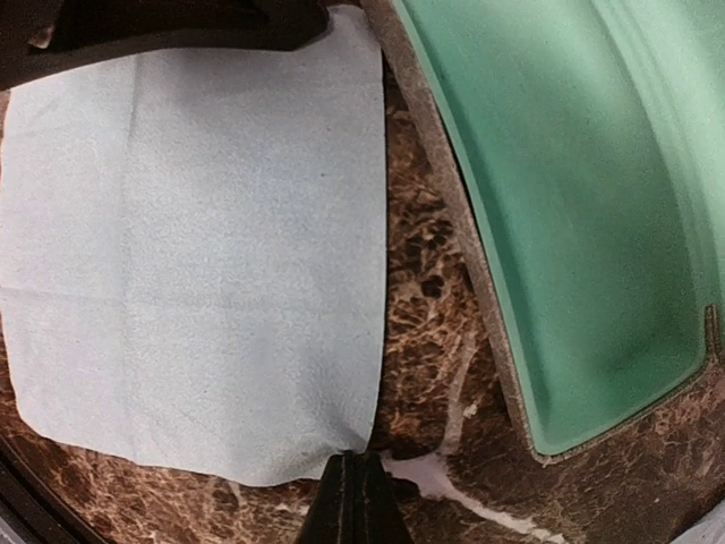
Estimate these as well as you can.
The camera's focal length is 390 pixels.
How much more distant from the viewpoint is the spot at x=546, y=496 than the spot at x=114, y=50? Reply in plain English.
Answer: 3.6 cm, approximately.
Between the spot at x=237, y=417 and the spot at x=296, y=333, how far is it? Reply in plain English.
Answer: That's roughly 3.0 cm.
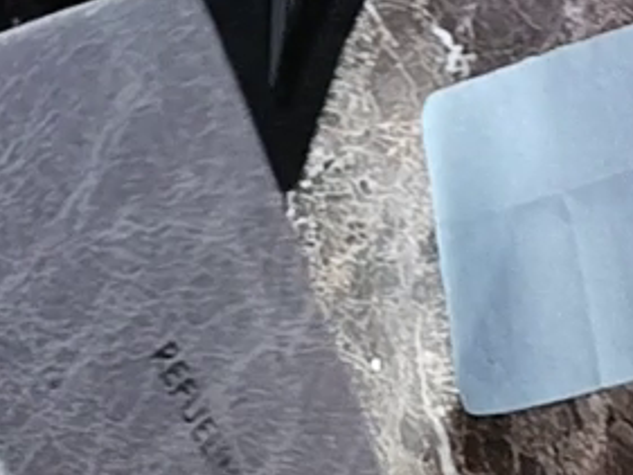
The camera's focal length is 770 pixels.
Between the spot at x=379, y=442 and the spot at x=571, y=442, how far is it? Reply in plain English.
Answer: That's roughly 7.3 cm.
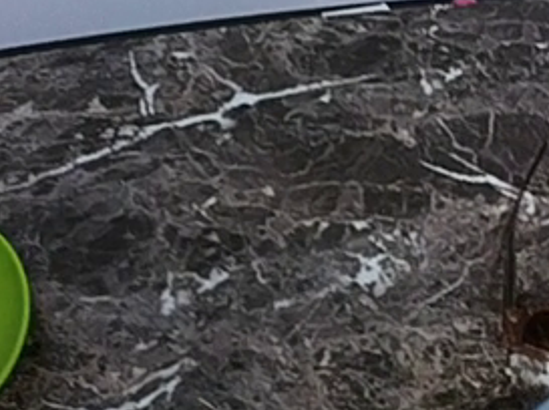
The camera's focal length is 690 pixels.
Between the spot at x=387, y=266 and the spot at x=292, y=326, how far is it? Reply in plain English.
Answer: That's roughly 6.9 cm.
